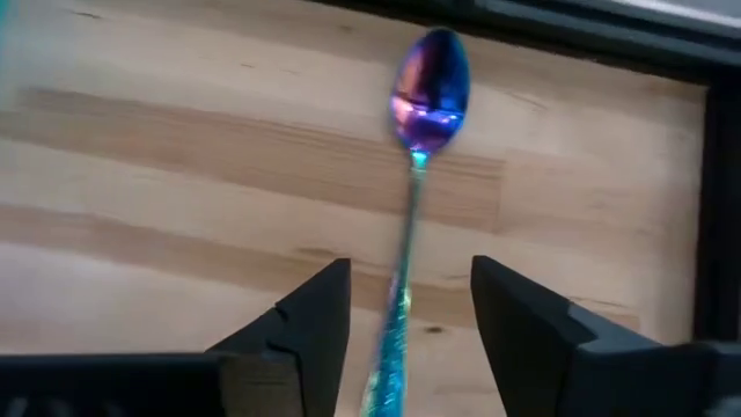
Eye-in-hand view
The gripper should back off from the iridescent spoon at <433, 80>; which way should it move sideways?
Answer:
left
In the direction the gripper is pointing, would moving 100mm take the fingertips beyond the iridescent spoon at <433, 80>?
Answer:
Yes.
